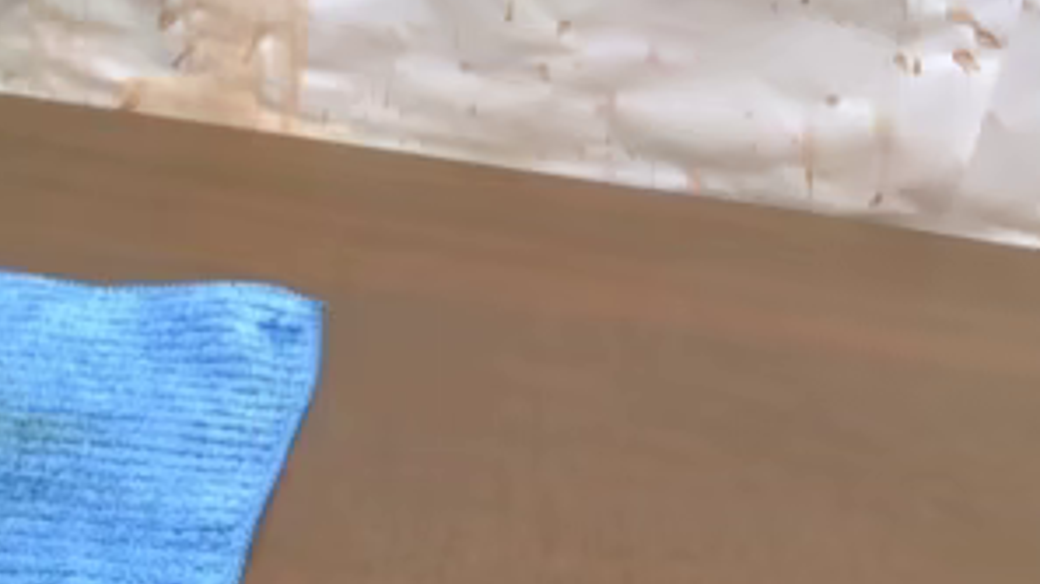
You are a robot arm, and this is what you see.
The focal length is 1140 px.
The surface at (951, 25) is 0.109 m above the tabletop.
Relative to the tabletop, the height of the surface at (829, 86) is 0.068 m.
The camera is 0.241 m above the tabletop.
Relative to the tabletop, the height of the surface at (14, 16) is 0.035 m.
